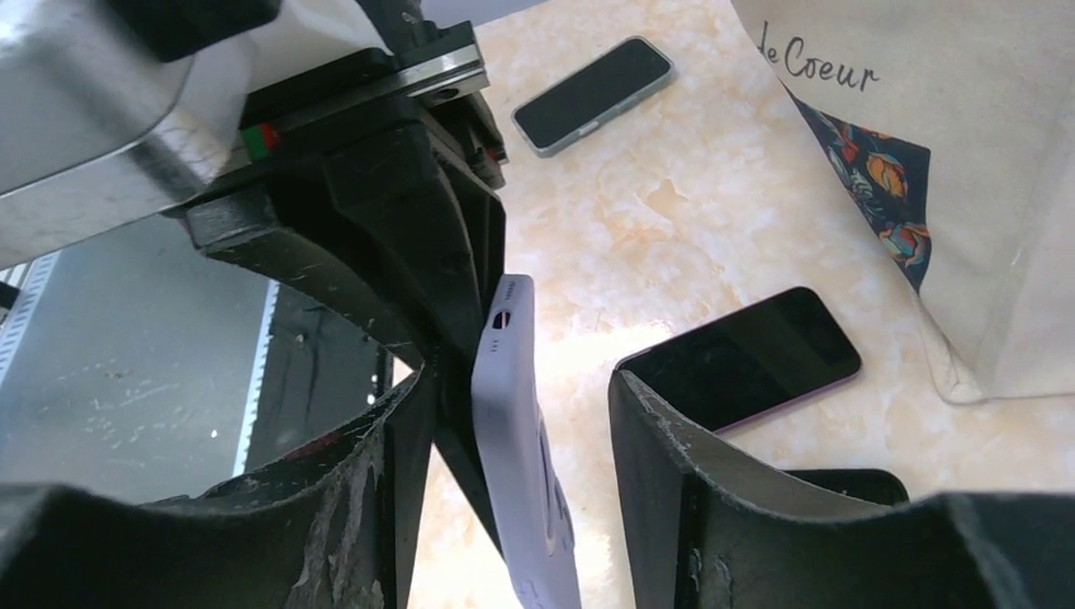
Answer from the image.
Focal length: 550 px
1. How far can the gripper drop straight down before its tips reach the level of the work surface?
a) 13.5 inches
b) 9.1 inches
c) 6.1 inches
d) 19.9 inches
b) 9.1 inches
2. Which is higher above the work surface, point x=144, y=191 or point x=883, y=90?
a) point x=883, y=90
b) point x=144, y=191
b) point x=144, y=191
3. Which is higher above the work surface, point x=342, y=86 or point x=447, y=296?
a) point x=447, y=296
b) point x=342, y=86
b) point x=342, y=86
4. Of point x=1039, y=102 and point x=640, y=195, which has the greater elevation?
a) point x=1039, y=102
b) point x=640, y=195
a) point x=1039, y=102
